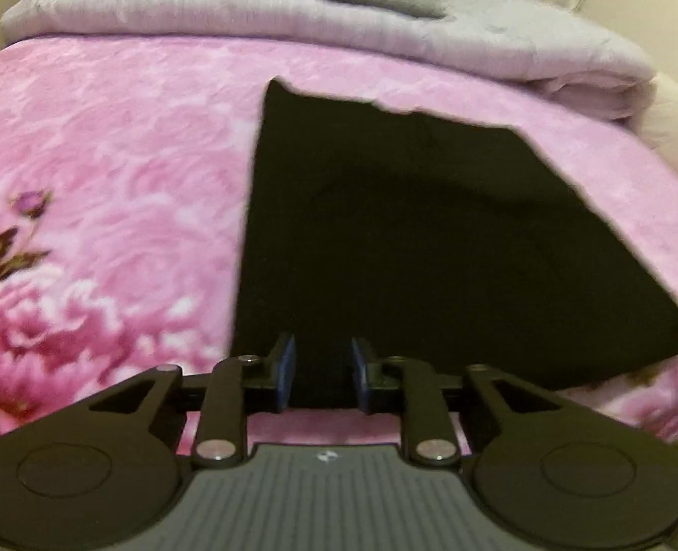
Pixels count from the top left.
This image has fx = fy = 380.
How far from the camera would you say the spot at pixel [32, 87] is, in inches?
16 in
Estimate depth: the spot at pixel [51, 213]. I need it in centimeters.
23 cm
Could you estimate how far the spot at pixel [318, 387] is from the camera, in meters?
0.17 m
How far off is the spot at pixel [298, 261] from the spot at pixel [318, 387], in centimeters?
8 cm
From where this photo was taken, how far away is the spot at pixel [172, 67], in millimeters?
514 mm
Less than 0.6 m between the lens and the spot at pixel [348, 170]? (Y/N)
Y
